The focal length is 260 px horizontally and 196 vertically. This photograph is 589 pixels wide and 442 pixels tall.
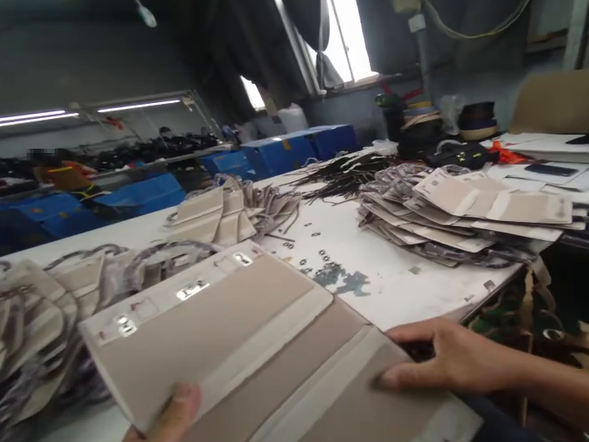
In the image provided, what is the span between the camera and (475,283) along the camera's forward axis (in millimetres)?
468

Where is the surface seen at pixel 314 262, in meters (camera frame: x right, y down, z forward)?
(0.061, 0.154, 0.755)

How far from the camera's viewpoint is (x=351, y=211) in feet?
3.281

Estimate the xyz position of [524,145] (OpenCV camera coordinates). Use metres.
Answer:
(1.048, -0.466, 0.942)

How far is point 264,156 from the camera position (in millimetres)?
2650

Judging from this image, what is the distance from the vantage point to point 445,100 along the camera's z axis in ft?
4.449

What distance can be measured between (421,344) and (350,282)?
36.8cm

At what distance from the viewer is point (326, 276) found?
26.82 inches

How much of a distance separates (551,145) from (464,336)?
49.87 inches

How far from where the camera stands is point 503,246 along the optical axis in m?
0.502

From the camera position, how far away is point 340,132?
2687 millimetres

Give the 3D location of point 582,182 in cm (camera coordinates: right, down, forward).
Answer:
(94.3, -16.4, 63.7)

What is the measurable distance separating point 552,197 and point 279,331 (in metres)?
0.729

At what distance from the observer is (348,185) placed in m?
1.281

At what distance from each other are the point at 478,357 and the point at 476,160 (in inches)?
44.01

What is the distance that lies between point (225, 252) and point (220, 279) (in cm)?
4.8

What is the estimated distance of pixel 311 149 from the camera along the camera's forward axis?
8.724 feet
